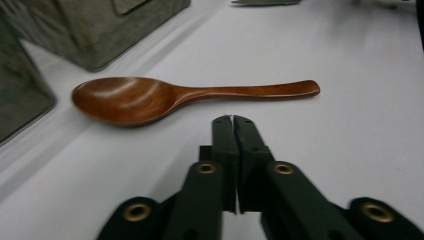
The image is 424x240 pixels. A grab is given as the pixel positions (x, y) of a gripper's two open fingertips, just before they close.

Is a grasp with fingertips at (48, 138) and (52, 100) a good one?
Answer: No

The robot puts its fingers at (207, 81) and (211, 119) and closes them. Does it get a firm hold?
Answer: Yes

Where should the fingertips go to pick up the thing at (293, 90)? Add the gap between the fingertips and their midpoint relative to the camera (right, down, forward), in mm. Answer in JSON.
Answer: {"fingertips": [[205, 83], [216, 114]], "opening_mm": 31, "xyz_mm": [-1, -17, 168]}

